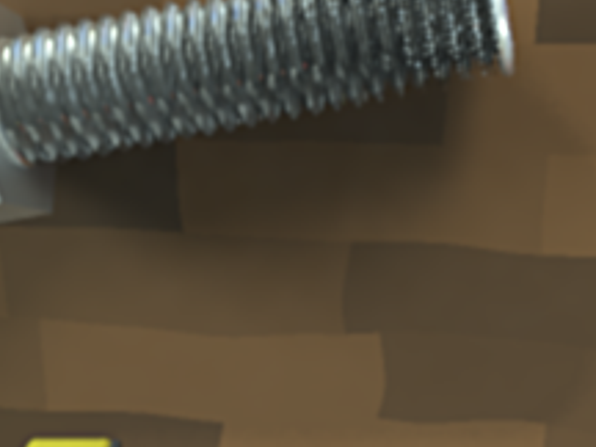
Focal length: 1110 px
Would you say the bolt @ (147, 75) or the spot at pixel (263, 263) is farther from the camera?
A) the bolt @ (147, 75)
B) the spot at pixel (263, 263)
B
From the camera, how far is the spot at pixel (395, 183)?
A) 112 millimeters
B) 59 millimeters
A
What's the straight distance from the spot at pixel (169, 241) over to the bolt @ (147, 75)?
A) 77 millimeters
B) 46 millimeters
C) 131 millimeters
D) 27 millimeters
D
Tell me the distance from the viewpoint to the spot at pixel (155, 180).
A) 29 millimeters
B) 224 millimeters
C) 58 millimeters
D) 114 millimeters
D
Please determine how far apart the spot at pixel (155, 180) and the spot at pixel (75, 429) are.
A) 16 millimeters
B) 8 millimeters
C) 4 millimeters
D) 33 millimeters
D
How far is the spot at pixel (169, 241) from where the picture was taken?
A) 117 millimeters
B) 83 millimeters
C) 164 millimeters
A
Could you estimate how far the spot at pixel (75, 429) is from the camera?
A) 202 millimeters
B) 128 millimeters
B
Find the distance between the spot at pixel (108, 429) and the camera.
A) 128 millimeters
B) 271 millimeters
A
